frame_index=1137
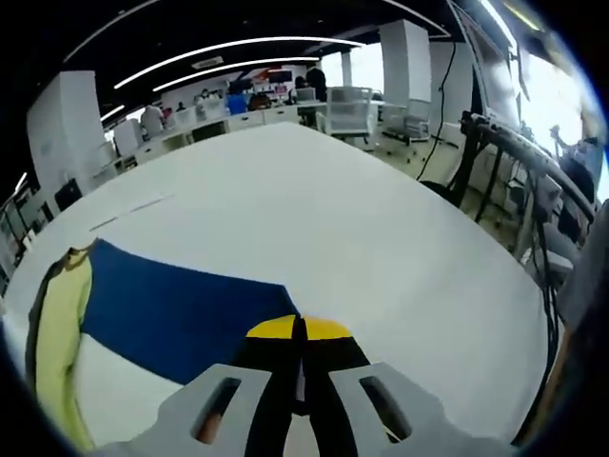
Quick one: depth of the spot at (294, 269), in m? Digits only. 0.183
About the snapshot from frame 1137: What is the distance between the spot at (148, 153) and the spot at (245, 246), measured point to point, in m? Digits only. 2.342
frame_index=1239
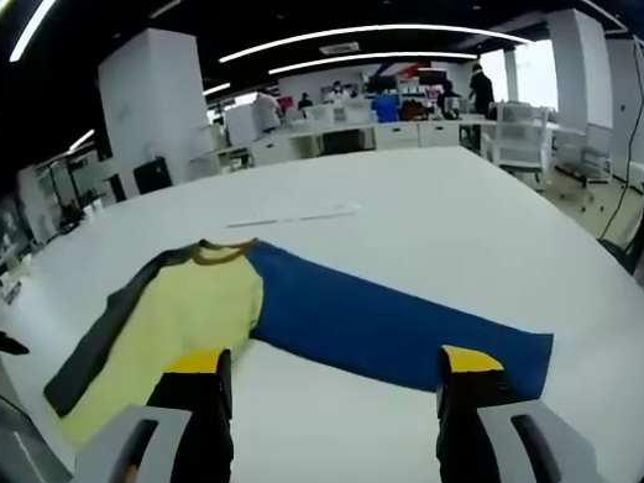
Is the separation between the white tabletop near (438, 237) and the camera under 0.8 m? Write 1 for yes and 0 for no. 1
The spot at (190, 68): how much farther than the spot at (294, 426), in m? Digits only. 2.415
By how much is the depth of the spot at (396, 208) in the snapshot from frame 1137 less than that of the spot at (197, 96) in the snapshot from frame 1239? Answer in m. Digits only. 2.562
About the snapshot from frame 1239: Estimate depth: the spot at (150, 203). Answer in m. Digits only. 0.990
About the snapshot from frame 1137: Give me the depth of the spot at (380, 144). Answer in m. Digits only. 2.929
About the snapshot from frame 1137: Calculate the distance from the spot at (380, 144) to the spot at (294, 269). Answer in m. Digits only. 3.363
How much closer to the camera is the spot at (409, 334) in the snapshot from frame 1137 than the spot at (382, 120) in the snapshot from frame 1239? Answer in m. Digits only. 2.093
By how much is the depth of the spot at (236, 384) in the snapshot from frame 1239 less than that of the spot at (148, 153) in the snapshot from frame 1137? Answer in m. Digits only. 1.444
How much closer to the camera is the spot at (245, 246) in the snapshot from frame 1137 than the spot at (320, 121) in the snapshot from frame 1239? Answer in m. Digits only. 2.015
